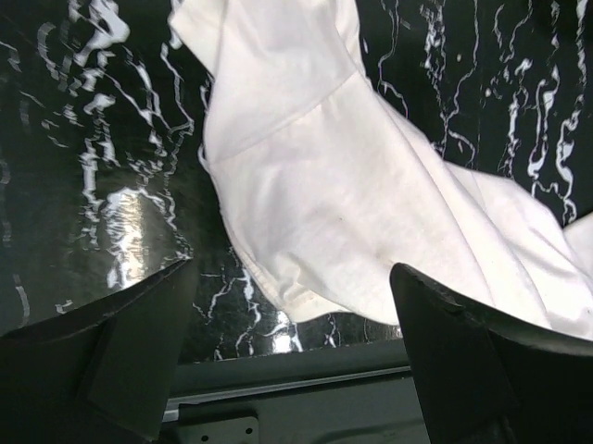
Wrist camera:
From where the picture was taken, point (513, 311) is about 13 in away.
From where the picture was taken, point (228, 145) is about 12 in away.
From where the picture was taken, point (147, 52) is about 11 in away.
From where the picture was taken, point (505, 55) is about 15 in away.
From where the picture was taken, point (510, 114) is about 15 in away.
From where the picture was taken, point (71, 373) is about 3 in away.
